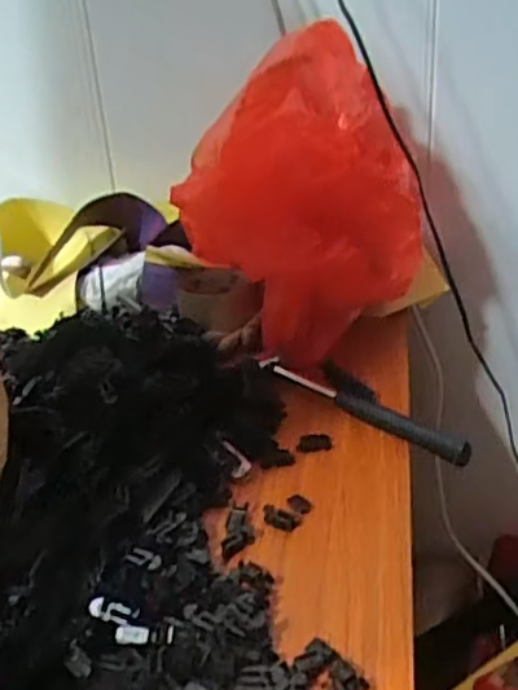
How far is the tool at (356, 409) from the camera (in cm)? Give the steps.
Edge pixels: (260, 366), (471, 458)
Real span across the line of sight ≈ 20.5 cm
Span in the image = √((471 - 260)² + (458 - 366)²) = 230 px
Focal length ≈ 740 px
Distance = focal length × real span / span in the image = 740 × 20.5 / 230 = 66.0 cm
